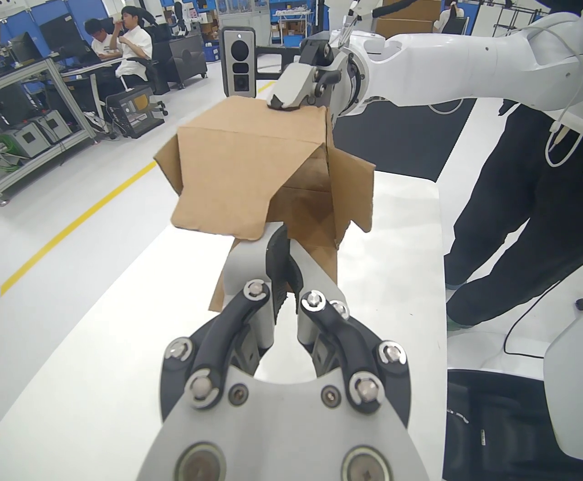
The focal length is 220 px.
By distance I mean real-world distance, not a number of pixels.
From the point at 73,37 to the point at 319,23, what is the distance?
204.01 inches

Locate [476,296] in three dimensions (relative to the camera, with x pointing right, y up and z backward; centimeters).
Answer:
(71.3, -19.7, -77.4)

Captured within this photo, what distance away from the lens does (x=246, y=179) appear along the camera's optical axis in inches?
4.30

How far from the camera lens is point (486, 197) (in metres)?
0.643

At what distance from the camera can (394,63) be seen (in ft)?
0.853

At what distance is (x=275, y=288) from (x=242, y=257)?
23 millimetres

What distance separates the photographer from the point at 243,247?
10.0 cm

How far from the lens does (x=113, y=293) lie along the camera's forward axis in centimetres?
41.4

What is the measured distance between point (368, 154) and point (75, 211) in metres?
2.171

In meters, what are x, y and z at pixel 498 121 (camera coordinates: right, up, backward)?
(2.430, 1.376, -2.254)

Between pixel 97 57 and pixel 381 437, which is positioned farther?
pixel 97 57

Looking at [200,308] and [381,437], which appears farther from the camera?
[200,308]

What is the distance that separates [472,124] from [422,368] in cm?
308.3

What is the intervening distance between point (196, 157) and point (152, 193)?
193.0cm

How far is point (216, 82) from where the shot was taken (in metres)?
3.614

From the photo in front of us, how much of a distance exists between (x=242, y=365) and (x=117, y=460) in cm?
36.1

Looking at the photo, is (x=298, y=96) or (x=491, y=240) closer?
(x=298, y=96)

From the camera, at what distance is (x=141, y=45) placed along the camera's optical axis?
2289 millimetres

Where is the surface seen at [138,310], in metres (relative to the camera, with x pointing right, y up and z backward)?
(-0.268, -0.124, -0.390)

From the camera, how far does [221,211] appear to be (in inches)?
4.21

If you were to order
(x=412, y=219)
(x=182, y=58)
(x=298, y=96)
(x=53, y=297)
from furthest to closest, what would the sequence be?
(x=182, y=58), (x=53, y=297), (x=412, y=219), (x=298, y=96)

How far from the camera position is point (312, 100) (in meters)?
0.174

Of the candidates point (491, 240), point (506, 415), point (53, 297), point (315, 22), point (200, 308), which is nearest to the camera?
point (200, 308)
